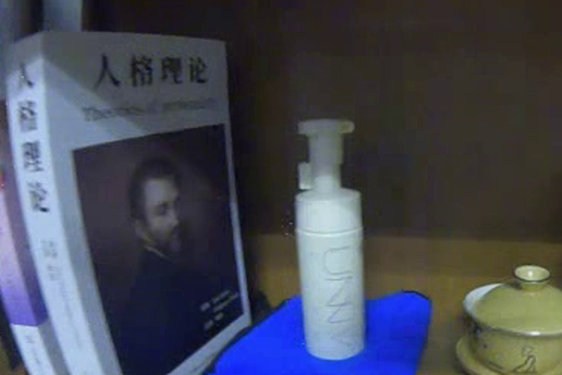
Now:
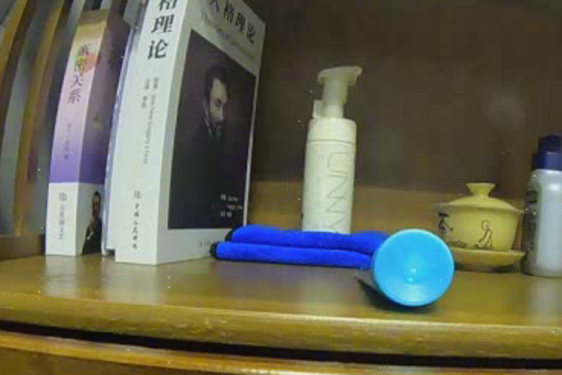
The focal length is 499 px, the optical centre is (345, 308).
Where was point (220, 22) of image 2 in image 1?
[127, 98]
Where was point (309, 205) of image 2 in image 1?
[309, 311]
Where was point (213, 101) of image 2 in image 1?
[153, 211]
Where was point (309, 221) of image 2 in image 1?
[311, 334]
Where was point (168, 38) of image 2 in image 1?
[43, 180]
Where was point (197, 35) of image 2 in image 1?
[86, 150]
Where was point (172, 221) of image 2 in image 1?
out of view
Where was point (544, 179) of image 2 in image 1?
out of view
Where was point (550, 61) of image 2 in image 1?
out of view
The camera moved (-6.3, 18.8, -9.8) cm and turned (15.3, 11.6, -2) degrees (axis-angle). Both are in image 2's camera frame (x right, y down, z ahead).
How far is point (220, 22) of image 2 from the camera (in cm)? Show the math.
In image 1: (127, 98)
Lens distortion: too large to triangulate
Depth ≈ 32.9 cm
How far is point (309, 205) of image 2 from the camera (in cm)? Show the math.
In image 1: (309, 311)
Lens distortion: too large to triangulate
Depth ≈ 40.9 cm
